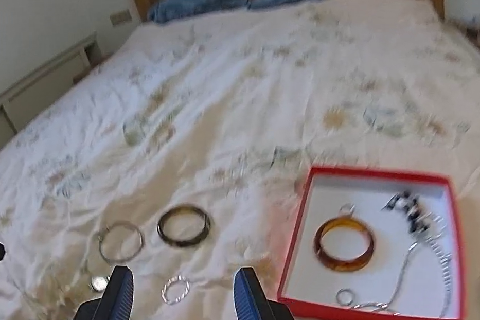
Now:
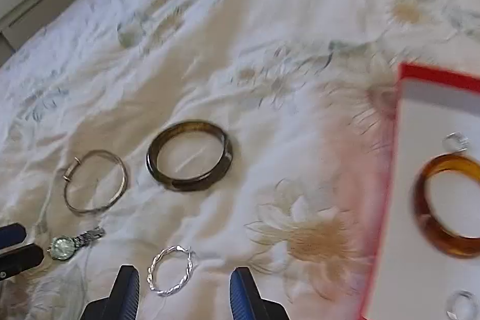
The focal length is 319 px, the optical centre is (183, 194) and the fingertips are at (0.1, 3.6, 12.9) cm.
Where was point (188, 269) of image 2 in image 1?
[187, 288]
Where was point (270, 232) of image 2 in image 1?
[232, 266]
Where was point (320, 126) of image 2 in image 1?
[262, 206]
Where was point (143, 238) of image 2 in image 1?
[158, 274]
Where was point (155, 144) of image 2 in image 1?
[162, 219]
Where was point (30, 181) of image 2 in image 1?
[71, 240]
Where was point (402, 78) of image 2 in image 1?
[312, 176]
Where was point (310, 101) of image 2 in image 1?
[258, 191]
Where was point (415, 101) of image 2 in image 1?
[322, 187]
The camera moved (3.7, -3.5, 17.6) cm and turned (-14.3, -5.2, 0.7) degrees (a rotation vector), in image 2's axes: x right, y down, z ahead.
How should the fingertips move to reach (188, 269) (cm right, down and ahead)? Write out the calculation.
Match in image 1: (187, 288)
Lens distortion: small
Corrected for the turn = (187, 288) rotated by (14.3, 5.2, -0.7) degrees = (216, 206)
Disparity in y = 206 − 269 = -63 px
Pixels from centre = 206 − 194 = 12 px
Depth = (focal length × move down − pixels from centre × move ahead) ÷ disparity = (319 × (-3.5) − 12 × 17.6) ÷ (-63) = (-1116.5 − 211.2) ÷ (-63) = -1327.7 ÷ (-63) = 21.1 cm
Right of the camera ≈ 0.4 cm
Down from the camera ≈ 5.1 cm
From the fingertips = (right, down, depth) − fingertips = (0.4, 5.1, 21.1) − (0.1, 3.6, 12.9) = (0.3, 1.5, 8.2) cm
Is that point where the fingertips would close? no
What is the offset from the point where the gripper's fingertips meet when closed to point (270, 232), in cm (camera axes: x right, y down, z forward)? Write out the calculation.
Match in image 1: (232, 266)
Lens distortion: small
Corrected for the turn = (232, 266) rotated by (14.3, 5.2, -0.7) degrees = (261, 185)
Disparity in y = 185 − 232 = -47 px
Pixels from centre = 185 − 194 = -9 px
Depth = (focal length × move down − pixels from centre × move ahead) ÷ disparity = (319 × (-3.5) − (-9) × 17.6) ÷ (-47) = (-1116.5 − (-158.4)) ÷ (-47) = -958.1 ÷ (-47) = 20.4 cm
Right of the camera ≈ 5.8 cm
Down from the camera ≈ 2.5 cm
From the fingertips = (right, down, depth) − fingertips = (5.8, 2.5, 20.4) − (0.1, 3.6, 12.9) = (5.7, -1.1, 7.5) cm
Is that point where the fingertips would close? no
